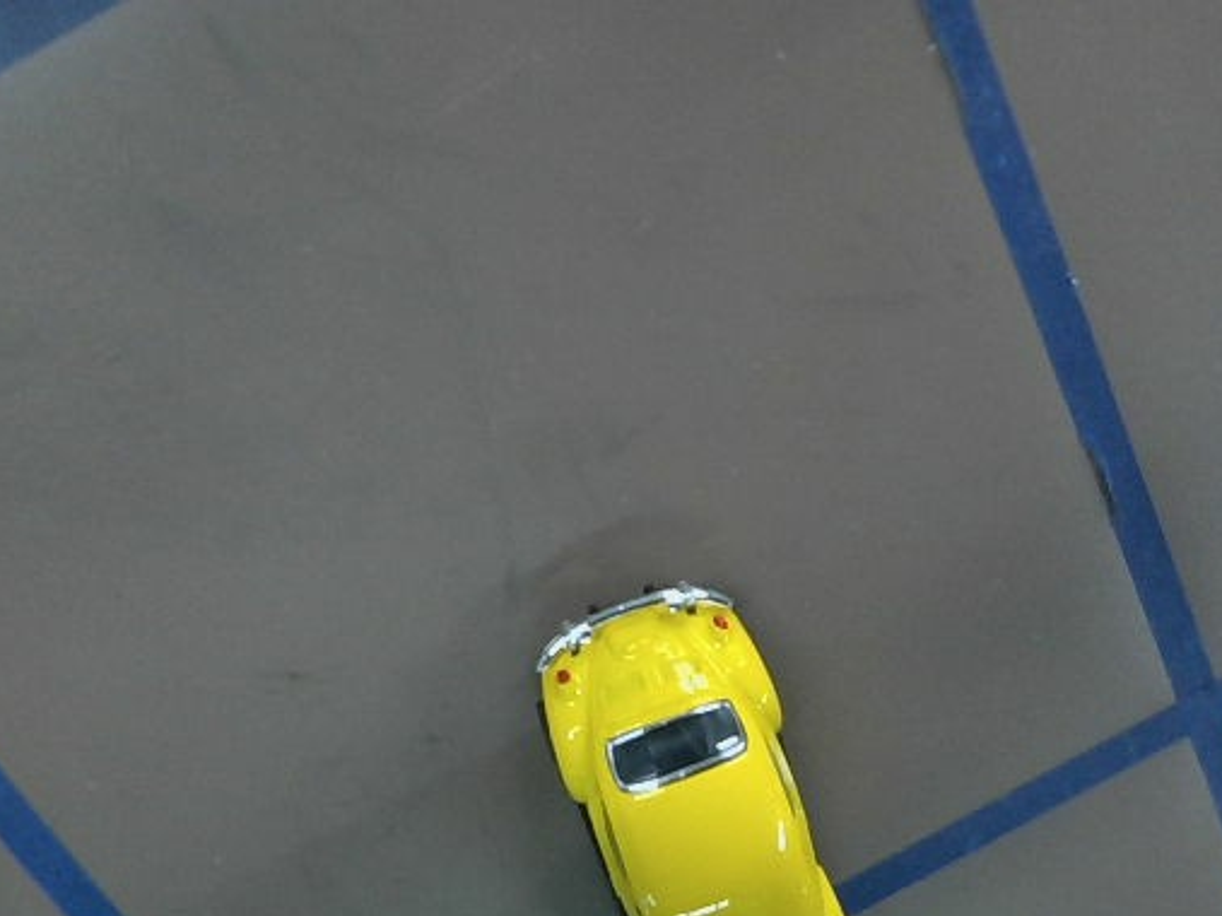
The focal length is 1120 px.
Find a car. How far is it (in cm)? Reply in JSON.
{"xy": [659, 709], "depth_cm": 21.0}
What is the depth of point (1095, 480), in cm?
23.9
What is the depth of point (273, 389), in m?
0.213
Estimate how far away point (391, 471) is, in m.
0.220
